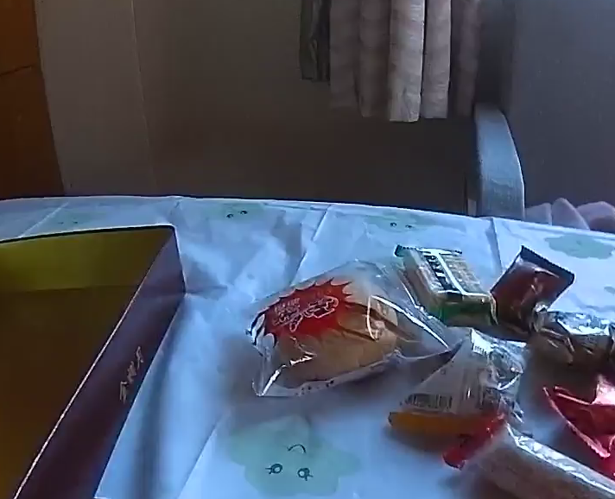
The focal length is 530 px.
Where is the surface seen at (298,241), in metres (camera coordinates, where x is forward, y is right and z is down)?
(0.485, -0.008, -0.008)

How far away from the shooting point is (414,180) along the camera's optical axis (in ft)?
4.871

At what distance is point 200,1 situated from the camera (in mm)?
1437

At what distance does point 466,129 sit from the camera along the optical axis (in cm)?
137.2

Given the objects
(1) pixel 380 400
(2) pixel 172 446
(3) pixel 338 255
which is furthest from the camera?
(3) pixel 338 255

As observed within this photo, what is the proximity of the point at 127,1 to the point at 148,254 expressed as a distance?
1.423 metres

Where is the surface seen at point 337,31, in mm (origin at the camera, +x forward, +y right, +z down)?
(1155, 59, -508)

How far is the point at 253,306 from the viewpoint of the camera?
0.391 metres

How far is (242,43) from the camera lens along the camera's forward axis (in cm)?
145.7

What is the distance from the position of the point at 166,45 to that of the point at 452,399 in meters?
1.542

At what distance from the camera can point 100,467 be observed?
0.246m

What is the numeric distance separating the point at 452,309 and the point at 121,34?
1589mm

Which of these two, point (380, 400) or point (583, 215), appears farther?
point (583, 215)

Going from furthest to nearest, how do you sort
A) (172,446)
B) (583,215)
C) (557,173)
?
(557,173) → (583,215) → (172,446)

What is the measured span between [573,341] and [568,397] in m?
0.047

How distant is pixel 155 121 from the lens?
1654 millimetres

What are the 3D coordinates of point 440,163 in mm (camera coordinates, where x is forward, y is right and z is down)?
(1439, 365, -247)

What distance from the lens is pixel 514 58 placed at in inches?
40.22

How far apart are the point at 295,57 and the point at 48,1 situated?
941mm

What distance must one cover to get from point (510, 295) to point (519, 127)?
0.811m

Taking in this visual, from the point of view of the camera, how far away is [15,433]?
0.922 feet

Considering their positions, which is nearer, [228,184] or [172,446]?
[172,446]

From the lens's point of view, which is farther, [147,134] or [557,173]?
[147,134]
